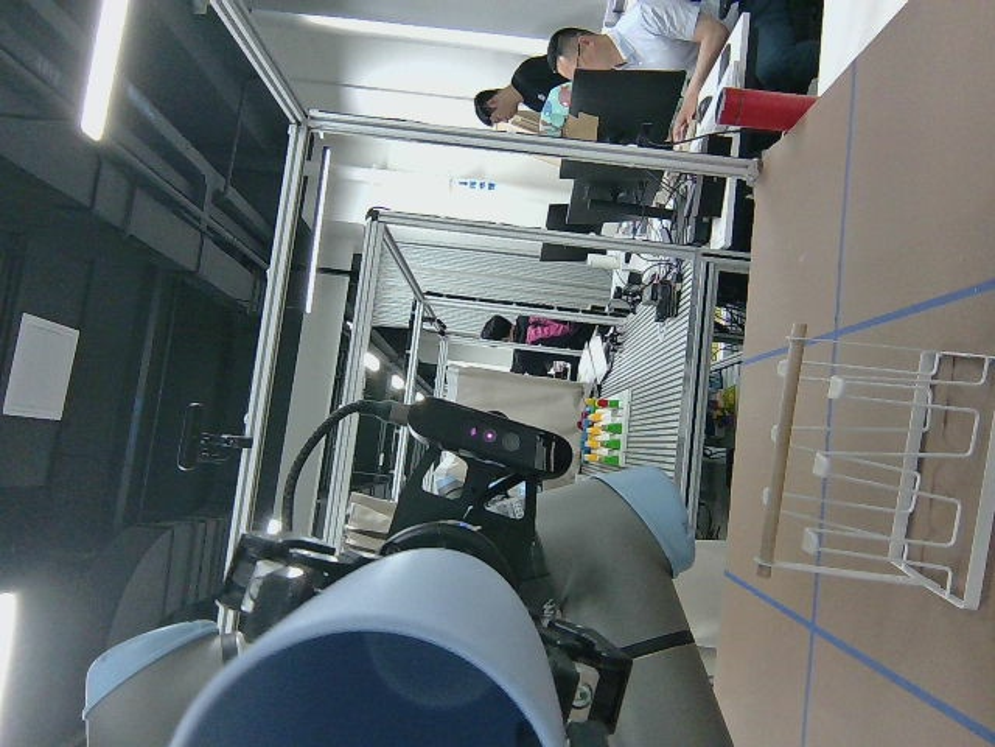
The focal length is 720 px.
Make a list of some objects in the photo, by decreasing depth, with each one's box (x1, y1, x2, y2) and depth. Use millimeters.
- black computer monitor: [569, 70, 686, 145]; 2077 mm
- red cylinder: [717, 87, 816, 132]; 1244 mm
- white wire dish rack: [756, 324, 995, 610]; 821 mm

